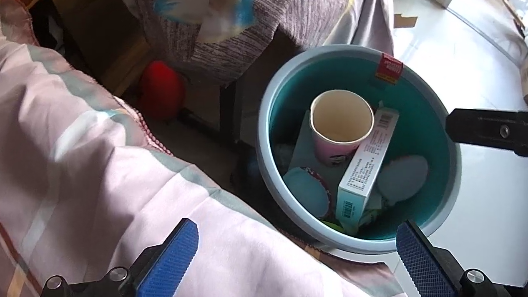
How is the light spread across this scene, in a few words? Bright at right, shadowy at upper left.
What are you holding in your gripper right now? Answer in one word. Nothing
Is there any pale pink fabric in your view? Yes, pale pink fabric with a striped pattern is on the left.
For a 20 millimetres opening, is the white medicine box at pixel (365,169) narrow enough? Nope.
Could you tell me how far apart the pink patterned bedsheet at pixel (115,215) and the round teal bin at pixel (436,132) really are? 331 millimetres.
